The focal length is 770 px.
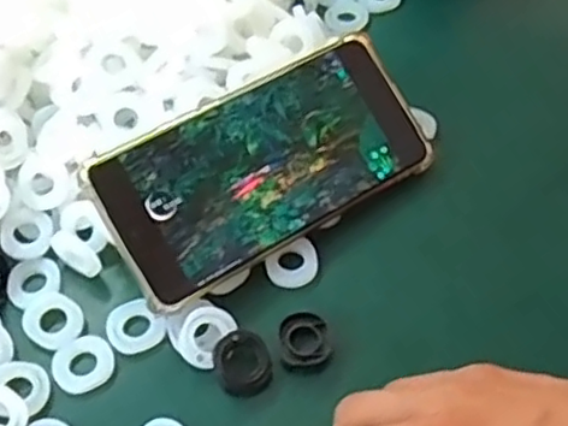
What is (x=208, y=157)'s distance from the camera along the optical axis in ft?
1.183

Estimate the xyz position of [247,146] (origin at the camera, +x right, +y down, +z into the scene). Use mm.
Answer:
(-18, -32, 368)

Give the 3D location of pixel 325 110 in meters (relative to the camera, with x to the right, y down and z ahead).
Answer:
(0.021, -0.052, 0.387)

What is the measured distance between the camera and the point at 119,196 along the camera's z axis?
0.343 m

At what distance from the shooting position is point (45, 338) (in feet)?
1.140

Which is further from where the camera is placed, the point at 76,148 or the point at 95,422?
the point at 76,148

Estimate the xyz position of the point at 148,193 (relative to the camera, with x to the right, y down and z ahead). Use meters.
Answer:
(-0.062, -0.009, 0.348)

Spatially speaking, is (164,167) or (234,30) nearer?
(164,167)

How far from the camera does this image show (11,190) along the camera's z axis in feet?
1.228

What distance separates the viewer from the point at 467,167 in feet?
1.347

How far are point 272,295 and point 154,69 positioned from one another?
13.3cm

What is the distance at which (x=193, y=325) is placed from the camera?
34.0cm

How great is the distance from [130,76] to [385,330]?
182 millimetres

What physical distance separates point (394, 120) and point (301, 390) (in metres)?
0.147

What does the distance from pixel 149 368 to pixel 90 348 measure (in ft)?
0.096

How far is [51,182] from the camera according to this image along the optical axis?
15.00 inches

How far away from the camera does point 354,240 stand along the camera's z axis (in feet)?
1.254

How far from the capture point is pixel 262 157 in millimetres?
370

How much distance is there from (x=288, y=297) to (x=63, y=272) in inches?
4.32

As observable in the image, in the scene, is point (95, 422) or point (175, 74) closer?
point (95, 422)
